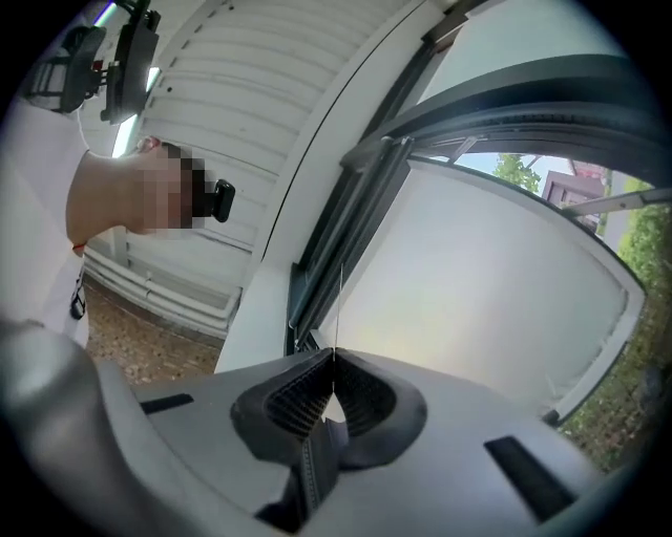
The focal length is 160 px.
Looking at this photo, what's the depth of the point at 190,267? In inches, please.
Approximately 56.1 in

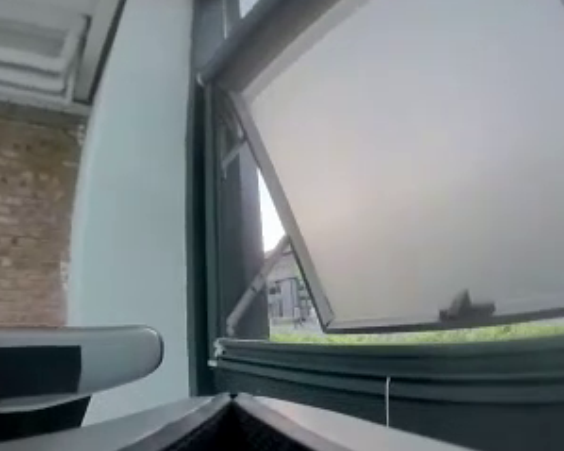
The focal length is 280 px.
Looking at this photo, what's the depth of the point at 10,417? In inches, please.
Approximately 3.0 in

